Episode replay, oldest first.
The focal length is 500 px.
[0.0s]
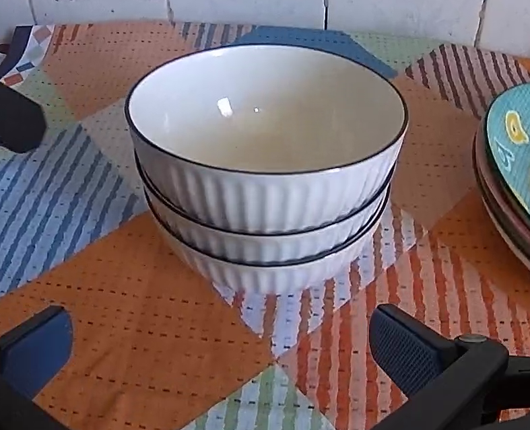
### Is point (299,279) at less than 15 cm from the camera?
no

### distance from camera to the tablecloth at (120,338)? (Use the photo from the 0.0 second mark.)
approximately 24.6 cm

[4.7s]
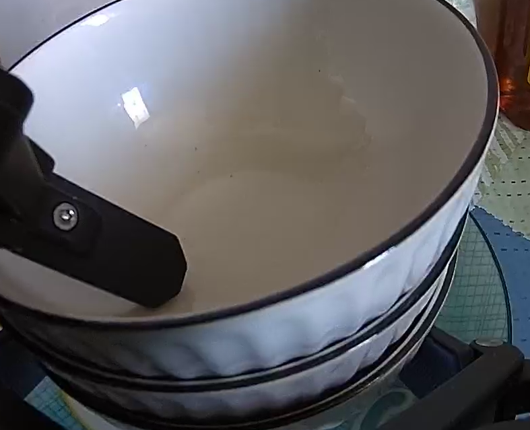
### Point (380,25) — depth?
approximately 11.8 cm

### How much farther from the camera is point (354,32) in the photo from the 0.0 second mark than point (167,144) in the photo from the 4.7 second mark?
31.2 cm

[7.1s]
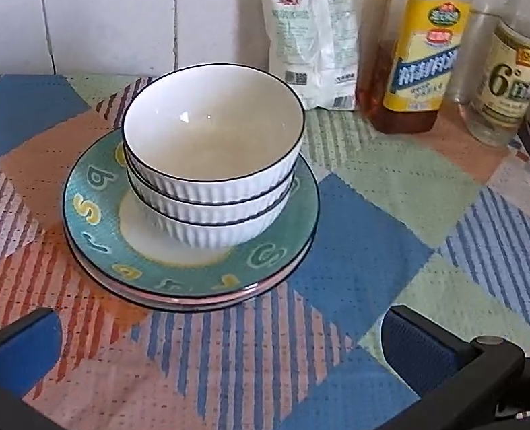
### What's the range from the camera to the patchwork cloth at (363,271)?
approximately 41.5 cm

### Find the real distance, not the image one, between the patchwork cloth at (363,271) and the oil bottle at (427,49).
approximately 23.2 cm

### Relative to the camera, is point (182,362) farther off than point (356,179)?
no

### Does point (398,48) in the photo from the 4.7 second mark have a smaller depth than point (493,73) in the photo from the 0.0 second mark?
yes

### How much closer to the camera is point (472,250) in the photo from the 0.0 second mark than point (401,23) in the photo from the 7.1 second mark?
18.5 cm

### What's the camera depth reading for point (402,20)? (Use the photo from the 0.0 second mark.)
approximately 44.2 cm

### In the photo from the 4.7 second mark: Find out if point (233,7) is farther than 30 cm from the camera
no

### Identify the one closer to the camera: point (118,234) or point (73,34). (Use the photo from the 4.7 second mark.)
point (118,234)

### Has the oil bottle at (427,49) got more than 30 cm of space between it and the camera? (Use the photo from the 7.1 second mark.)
yes

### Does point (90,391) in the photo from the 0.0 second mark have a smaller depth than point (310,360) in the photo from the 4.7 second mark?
no

